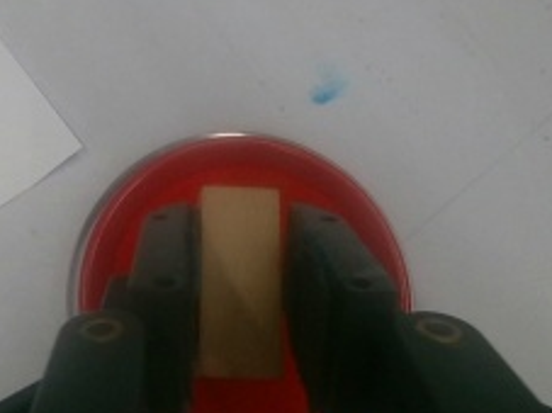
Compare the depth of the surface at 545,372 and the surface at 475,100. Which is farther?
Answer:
the surface at 475,100
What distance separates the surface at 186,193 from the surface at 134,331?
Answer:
61 millimeters
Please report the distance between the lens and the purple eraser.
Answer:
no purple eraser in view
